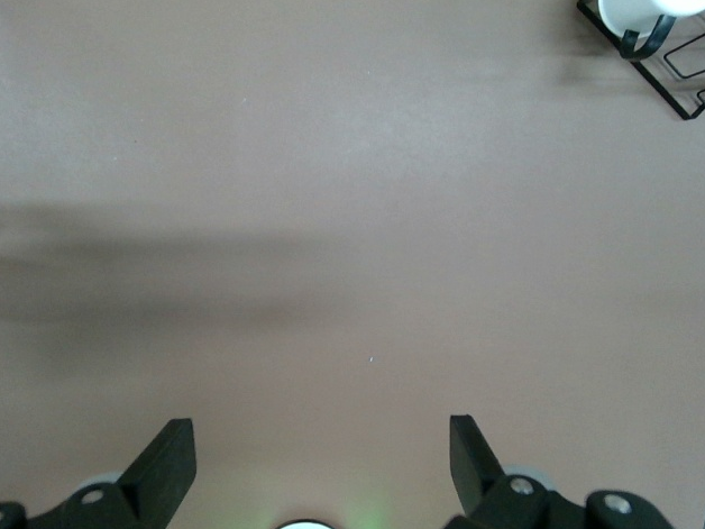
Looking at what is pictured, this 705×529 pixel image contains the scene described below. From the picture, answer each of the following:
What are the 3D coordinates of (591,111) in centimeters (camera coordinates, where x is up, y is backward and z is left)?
(20.4, -57.5, -31.8)

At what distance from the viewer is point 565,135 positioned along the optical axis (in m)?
0.580

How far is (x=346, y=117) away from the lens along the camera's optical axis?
563mm

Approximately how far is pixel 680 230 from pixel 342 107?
20.09 inches

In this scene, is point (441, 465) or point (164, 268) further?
point (441, 465)

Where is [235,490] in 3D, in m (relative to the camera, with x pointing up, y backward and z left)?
(-0.355, -0.678, 0.184)

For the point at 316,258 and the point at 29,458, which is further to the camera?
the point at 29,458

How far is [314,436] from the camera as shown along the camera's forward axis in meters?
0.663

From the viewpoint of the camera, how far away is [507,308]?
631 millimetres

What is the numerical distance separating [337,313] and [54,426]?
455 millimetres

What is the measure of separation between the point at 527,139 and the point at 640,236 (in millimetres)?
222

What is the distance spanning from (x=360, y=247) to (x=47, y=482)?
599 mm

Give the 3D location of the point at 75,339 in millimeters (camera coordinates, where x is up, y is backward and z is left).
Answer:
(-107, -613, 393)

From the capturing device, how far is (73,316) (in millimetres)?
605

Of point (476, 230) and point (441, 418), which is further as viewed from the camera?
point (441, 418)

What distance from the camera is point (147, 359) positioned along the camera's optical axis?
0.624 metres

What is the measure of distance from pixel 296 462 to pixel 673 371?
599 millimetres

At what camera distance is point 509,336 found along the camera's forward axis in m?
0.641

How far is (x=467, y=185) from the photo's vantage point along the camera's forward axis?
59.0cm

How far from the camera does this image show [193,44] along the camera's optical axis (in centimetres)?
53.6

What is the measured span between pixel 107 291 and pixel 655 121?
0.784 m
